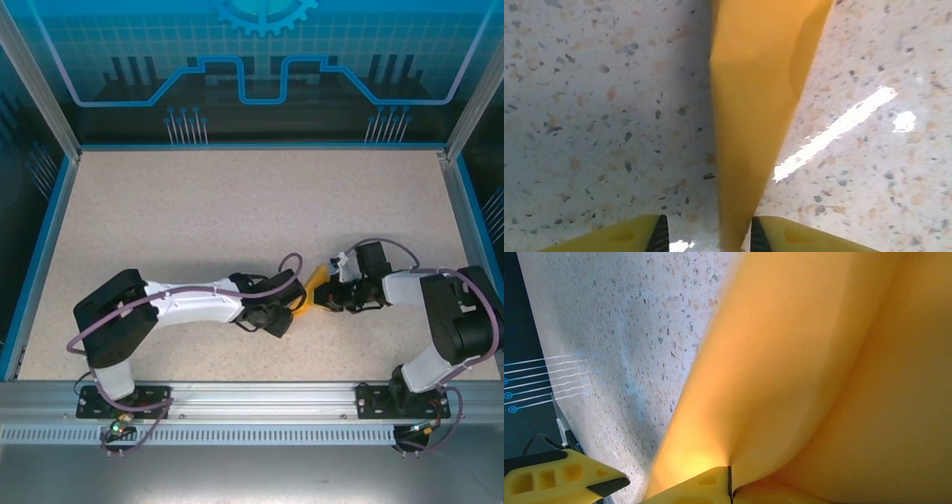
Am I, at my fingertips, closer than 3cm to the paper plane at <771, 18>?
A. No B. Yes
A
